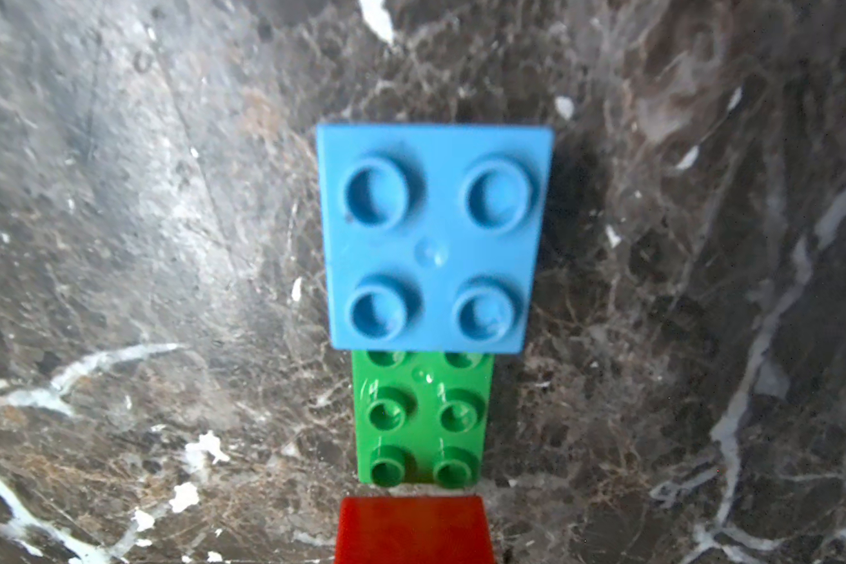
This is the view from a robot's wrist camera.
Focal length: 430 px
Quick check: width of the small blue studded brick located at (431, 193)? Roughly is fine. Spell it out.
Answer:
Thirty-one millimetres.
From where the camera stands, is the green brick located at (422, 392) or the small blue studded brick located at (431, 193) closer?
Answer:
The small blue studded brick.
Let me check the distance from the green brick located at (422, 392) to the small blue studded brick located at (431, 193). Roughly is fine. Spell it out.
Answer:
Forty-eight millimetres.
